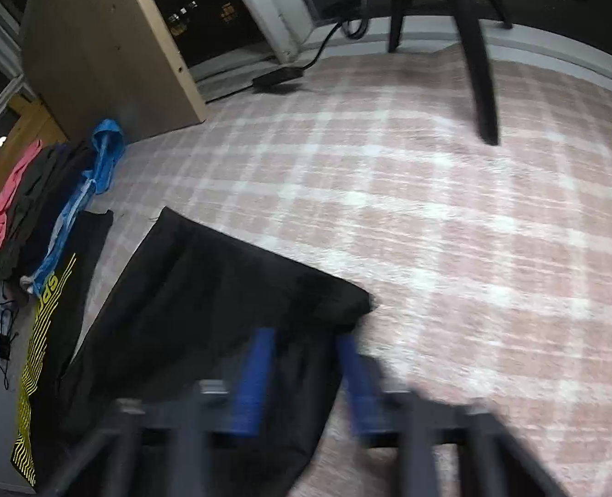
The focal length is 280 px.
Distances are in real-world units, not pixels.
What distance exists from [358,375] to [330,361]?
0.047 m

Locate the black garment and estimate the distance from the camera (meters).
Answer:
[212, 302], 0.174 meters

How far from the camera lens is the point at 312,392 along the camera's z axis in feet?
0.401

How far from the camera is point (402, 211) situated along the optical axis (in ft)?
0.499

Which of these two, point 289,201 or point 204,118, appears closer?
point 289,201

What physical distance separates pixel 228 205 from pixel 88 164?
1.186ft

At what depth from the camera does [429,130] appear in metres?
0.171

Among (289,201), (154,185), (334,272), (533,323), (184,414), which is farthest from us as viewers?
(154,185)

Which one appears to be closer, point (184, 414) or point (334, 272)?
point (184, 414)

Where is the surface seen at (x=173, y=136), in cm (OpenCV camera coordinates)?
(-18.1, -15.5, 33.6)

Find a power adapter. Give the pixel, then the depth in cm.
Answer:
(278, 78), 25.5 cm

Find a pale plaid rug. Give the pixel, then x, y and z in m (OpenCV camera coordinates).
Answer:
(441, 229), at (0.072, -0.011, 0.138)

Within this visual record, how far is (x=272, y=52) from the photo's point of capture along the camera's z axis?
1.049 ft

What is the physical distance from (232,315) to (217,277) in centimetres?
3.1

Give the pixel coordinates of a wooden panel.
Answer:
[111, 46]

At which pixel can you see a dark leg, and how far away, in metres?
(477,69), 0.119 metres

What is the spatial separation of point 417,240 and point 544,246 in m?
0.074

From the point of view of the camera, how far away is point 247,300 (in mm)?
164

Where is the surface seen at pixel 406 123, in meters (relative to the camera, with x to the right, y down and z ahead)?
(0.073, -0.092, 0.182)

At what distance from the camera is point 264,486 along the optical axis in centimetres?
10.5

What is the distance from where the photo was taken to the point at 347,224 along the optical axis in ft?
0.531

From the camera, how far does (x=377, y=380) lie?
0.261ft
